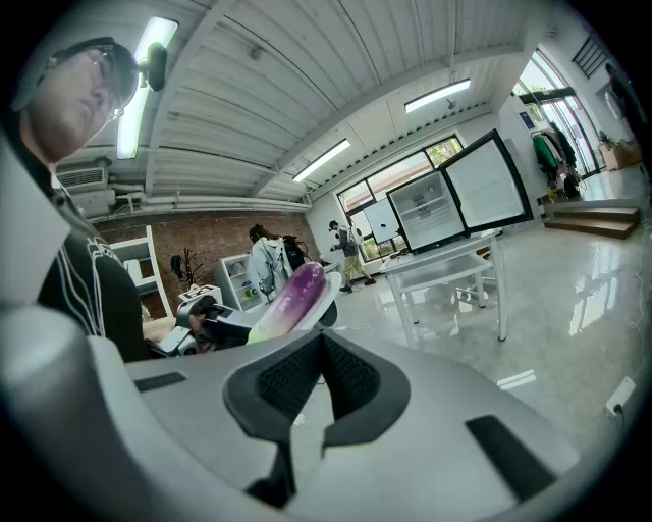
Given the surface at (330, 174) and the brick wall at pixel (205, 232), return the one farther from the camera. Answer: Farther: the surface at (330, 174)
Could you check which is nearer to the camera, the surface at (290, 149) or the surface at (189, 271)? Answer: The surface at (189, 271) is closer to the camera.
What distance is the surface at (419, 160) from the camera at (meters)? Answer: The depth is 3.19 m.
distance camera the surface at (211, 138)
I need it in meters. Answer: That's 1.43 m.
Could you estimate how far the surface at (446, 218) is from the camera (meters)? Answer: Roughly 1.00 m from the viewpoint.
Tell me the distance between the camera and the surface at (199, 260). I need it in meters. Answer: About 2.07 m from the camera.
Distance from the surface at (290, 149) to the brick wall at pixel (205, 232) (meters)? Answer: ~2.08 m
